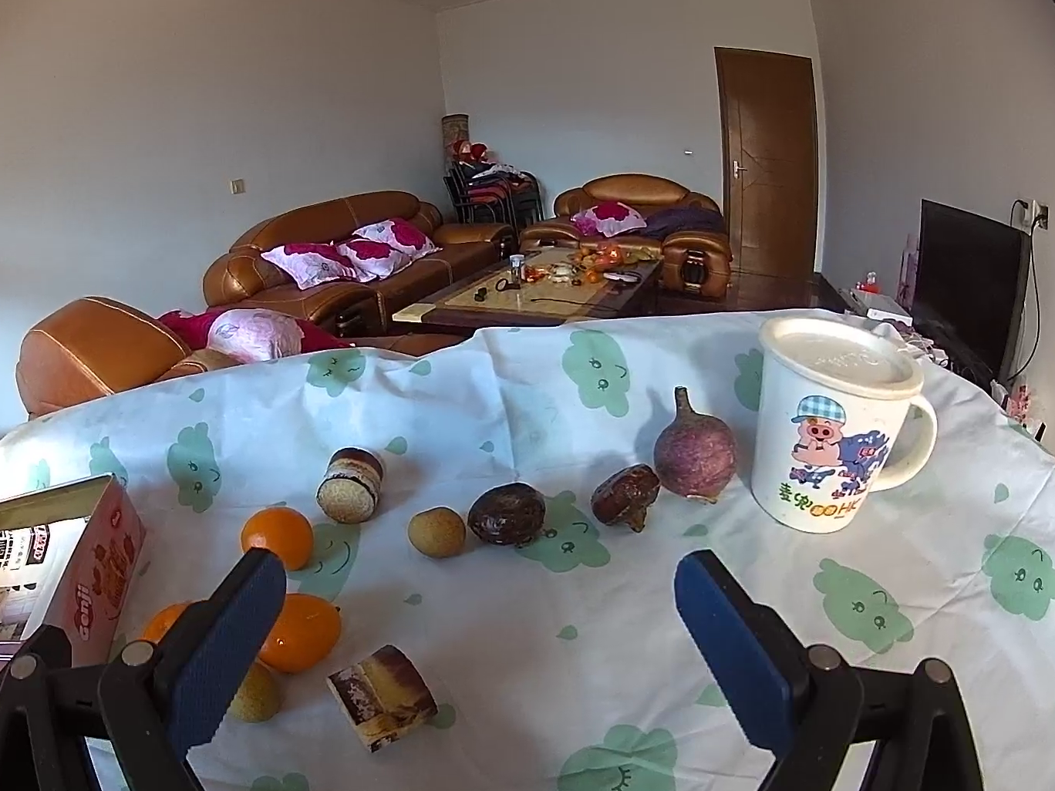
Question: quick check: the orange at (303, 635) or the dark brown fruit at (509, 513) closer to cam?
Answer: the orange

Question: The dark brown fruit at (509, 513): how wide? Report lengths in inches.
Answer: 1.5in

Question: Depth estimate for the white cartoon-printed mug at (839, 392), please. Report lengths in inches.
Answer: 6.5in

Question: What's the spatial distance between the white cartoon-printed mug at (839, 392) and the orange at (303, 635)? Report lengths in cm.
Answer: 25.3cm

